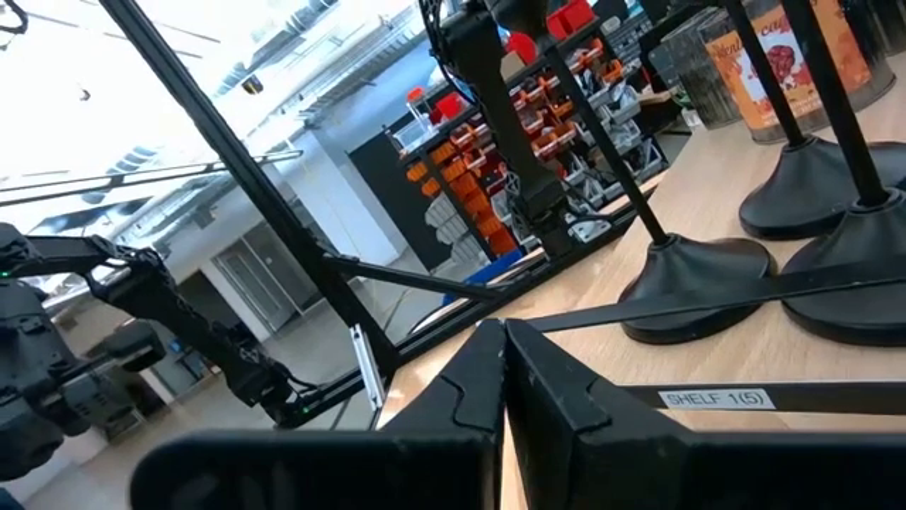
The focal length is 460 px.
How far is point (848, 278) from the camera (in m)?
0.141
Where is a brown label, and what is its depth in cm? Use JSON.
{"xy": [772, 26], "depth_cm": 27.7}
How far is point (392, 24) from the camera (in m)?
4.801
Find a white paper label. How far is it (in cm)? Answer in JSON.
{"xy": [690, 398], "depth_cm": 16.8}
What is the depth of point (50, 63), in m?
3.409
